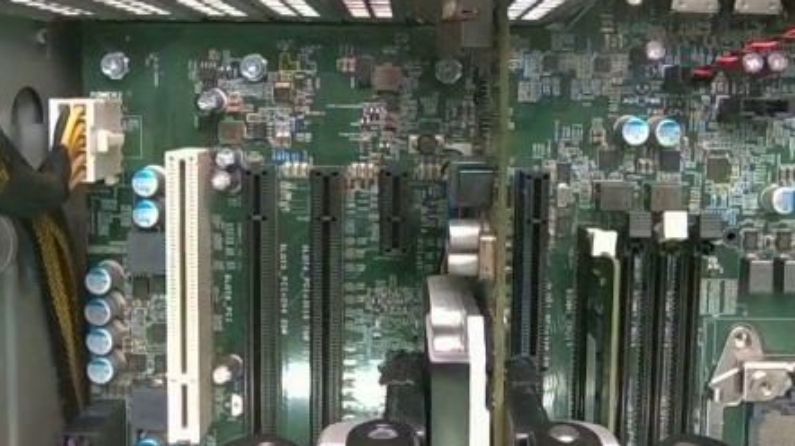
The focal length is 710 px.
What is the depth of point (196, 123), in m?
0.214
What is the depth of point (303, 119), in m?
0.215
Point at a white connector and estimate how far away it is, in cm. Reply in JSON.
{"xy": [103, 110], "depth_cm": 19.8}
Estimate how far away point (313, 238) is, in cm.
21.5
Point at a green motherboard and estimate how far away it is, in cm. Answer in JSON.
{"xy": [355, 119], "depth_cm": 21.5}
